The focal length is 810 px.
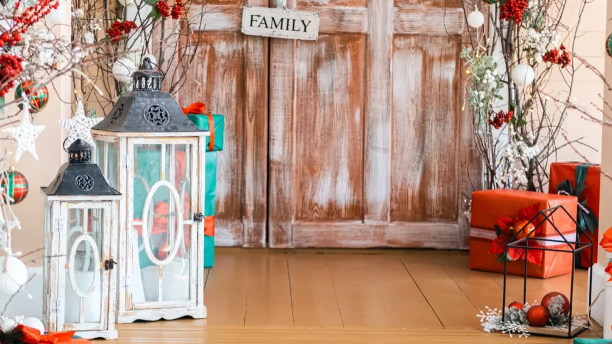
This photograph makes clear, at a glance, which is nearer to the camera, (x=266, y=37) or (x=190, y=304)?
(x=190, y=304)

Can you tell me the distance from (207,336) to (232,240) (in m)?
1.51

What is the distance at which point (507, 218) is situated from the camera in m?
3.01

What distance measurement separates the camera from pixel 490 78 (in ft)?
11.5

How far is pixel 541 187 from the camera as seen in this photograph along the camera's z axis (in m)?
3.58

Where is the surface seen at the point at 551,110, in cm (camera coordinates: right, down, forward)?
(119, -30, 389)

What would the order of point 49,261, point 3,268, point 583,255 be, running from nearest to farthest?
point 3,268 → point 49,261 → point 583,255

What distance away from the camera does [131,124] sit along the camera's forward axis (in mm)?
2416

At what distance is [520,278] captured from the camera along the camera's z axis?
128 inches

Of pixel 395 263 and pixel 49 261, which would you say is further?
pixel 395 263

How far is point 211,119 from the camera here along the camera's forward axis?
3.36m

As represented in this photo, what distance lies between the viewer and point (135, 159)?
246cm

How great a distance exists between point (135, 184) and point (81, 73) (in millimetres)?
879

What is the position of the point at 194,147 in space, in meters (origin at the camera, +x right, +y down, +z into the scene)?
(-0.34, -0.08, 2.49)

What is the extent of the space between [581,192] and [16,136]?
267cm

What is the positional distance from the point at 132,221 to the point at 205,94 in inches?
57.2

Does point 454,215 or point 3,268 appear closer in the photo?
point 3,268

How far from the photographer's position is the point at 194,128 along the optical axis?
8.16 feet

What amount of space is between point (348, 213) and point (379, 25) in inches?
35.6

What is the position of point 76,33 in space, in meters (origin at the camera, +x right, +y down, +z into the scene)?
(-0.91, -0.55, 3.20)

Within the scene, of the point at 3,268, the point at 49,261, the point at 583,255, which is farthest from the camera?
the point at 583,255

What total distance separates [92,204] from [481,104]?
6.30 feet

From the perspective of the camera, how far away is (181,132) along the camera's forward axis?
246 cm
